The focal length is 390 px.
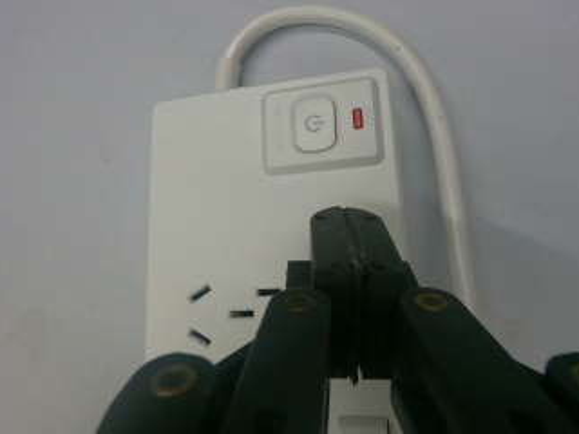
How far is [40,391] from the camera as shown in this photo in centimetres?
16.8

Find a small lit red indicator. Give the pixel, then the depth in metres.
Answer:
(357,116), 0.119 metres

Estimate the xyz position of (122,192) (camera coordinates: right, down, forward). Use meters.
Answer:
(-0.072, -0.011, 0.173)

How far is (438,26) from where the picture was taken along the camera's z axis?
14.4cm

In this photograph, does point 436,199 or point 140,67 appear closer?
point 436,199

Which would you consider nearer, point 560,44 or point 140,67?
point 560,44

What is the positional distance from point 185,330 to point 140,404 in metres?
0.08

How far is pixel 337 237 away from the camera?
0.278 ft

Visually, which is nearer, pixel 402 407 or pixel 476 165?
pixel 402 407

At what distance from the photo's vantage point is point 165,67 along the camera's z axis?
0.18 meters

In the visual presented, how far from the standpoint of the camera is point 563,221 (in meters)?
0.12

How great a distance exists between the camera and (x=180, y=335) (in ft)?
0.42

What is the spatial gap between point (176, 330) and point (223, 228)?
0.04 meters

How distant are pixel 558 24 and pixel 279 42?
0.335ft

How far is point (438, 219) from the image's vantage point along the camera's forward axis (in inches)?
5.20

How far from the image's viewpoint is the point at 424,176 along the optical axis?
0.447 feet

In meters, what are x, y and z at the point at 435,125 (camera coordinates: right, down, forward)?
(0.050, -0.031, 0.131)

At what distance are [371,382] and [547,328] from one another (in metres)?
0.06
